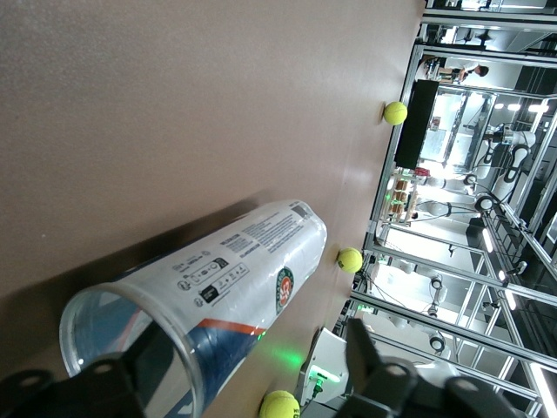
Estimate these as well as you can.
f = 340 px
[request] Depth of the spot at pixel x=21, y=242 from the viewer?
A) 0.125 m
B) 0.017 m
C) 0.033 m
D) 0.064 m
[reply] A
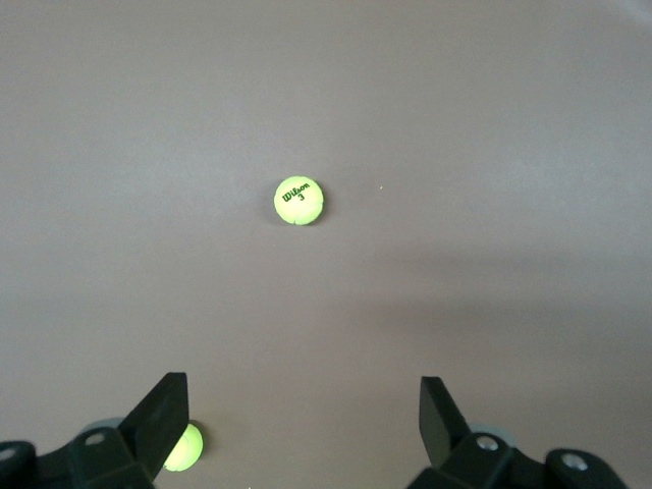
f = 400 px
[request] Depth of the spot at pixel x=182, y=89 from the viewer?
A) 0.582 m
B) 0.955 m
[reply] A
